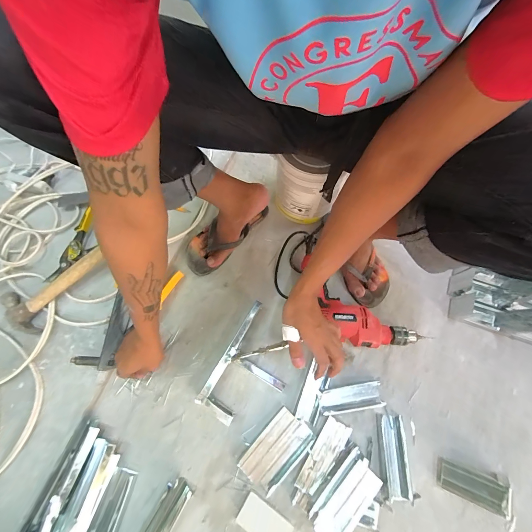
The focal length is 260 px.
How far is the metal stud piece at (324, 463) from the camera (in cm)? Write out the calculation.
Edges: (341, 423), (297, 506)
Physical size ≈ 18.3 cm
Apparent size = √((341 - 297)² + (506 - 423)²) = 94 px
Distance = focal length · physical size / apparent size = 260 · 18.3 / 94 = 50.6 cm
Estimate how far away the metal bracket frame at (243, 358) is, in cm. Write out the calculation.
Edges: (260, 302), (197, 404)
Physical size ≈ 25.7 cm
Apparent size = √((260 - 197)² + (404 - 302)²) = 120 px
Distance = focal length · physical size / apparent size = 260 · 25.7 / 120 = 55.7 cm
